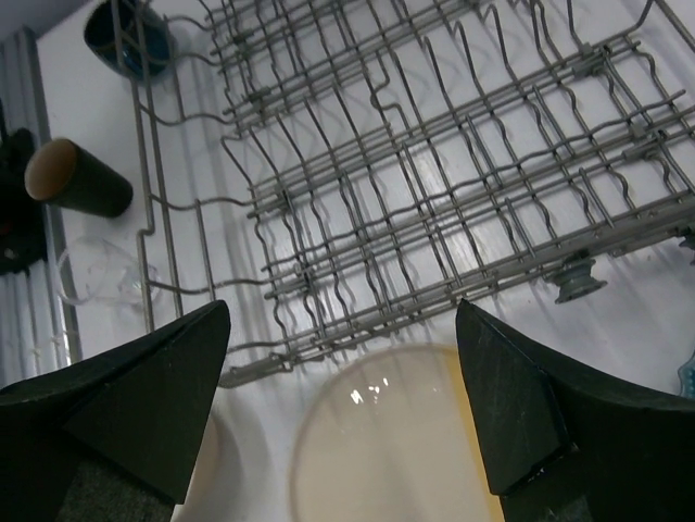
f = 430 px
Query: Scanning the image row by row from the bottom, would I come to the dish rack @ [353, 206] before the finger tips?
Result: no
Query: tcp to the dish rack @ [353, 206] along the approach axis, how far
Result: 20.2 centimeters
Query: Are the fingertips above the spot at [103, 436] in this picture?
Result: yes
